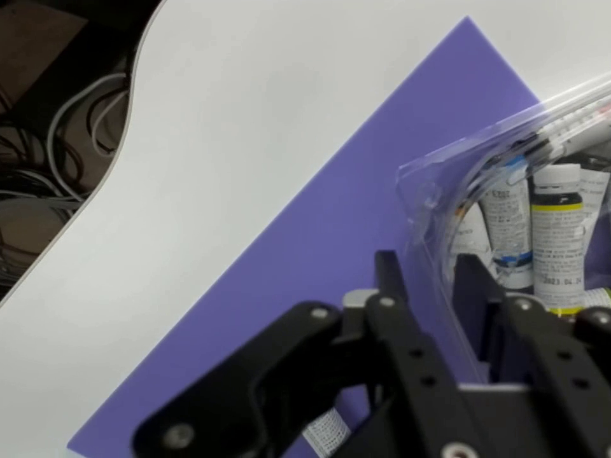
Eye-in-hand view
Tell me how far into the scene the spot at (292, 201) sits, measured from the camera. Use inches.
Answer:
Approx. 9.9 in.
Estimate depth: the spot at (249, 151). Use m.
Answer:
Approx. 0.244 m.
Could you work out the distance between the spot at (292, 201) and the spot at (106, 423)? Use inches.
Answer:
Approx. 6.8 in.
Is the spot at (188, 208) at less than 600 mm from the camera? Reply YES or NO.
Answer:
YES.
